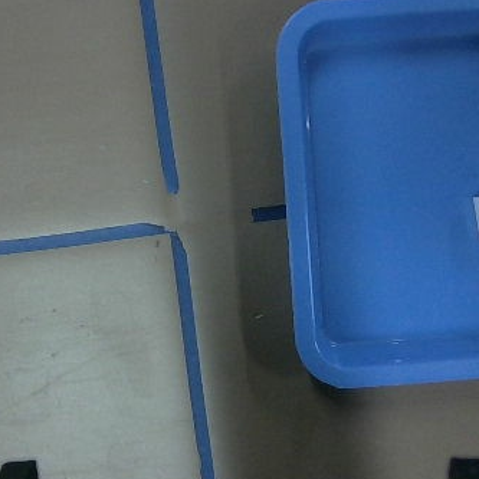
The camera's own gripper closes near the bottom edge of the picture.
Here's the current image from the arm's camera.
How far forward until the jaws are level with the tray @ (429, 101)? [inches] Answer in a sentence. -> The gripper's remaining advance to be level with the tray @ (429, 101) is 13.0 inches.
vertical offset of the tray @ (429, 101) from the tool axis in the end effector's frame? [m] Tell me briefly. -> Go 0.114 metres up.
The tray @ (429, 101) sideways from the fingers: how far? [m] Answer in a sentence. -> Centering the tool tip on the tray @ (429, 101) calls for a sideways translation of 0.156 metres to the right.
